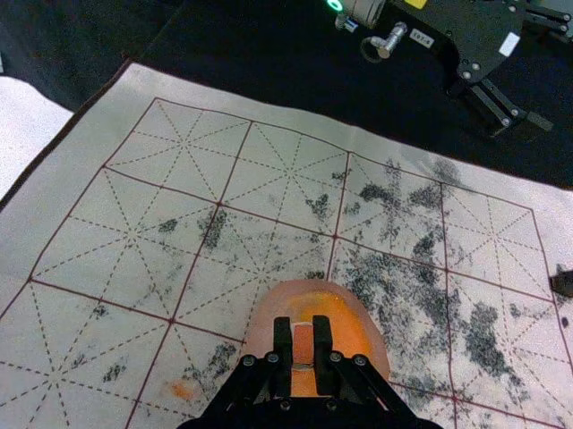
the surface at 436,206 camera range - 13.0 inches.
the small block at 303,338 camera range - 6.1 inches.
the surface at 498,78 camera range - 18.9 inches.
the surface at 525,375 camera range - 10.1 inches.
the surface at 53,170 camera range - 10.8 inches.
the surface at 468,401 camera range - 9.3 inches.
